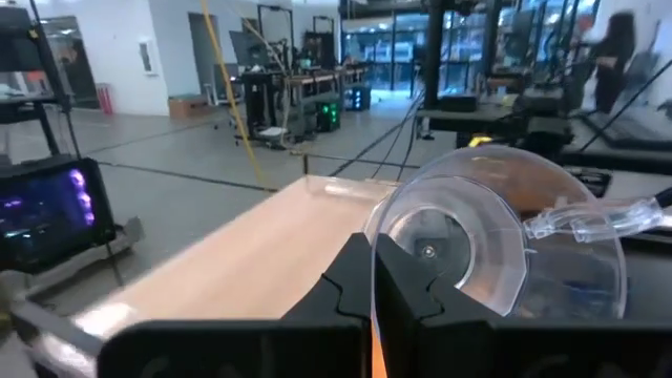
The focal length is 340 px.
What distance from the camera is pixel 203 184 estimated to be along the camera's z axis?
328.4 cm

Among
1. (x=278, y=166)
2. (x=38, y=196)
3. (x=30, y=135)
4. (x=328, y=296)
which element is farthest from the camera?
(x=278, y=166)

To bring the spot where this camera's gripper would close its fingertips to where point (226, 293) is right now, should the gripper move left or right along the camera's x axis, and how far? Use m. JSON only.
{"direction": "left", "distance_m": 0.106}

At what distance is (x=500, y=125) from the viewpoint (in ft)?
3.499

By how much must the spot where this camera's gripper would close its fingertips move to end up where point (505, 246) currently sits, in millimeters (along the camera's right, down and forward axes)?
(59, 3, 31)

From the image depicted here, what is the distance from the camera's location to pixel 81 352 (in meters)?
0.210

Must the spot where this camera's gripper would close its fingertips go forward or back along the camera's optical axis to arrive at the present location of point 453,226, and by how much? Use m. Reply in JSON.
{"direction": "forward", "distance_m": 0.036}

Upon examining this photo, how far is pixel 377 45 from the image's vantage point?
17.437 ft

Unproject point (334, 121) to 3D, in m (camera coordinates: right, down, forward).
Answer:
(-0.068, -1.077, 5.148)

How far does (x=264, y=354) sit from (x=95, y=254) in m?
2.508

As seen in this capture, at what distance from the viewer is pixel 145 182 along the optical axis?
3404mm

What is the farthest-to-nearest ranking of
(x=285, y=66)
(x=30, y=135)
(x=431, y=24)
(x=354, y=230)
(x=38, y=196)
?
(x=285, y=66) > (x=30, y=135) > (x=38, y=196) > (x=431, y=24) > (x=354, y=230)

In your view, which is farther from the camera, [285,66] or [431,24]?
[285,66]

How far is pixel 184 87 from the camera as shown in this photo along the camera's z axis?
6.103m

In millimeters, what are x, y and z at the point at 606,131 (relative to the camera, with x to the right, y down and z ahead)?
(837, -190, 1051)

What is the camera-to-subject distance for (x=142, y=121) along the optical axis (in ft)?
18.858

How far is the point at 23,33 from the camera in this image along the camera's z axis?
6.729 ft

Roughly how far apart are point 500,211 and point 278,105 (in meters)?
5.240

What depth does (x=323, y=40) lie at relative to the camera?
5408 mm

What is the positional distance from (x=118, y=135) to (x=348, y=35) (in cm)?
384.0

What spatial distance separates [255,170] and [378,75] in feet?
9.569

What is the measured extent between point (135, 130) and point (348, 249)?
6.204m

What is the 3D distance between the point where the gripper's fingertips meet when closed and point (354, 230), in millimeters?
280

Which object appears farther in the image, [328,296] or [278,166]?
[278,166]

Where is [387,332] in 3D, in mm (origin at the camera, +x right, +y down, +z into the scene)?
(12, 34, 82)

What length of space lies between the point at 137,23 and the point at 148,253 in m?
5.060

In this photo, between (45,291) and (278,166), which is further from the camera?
(278,166)
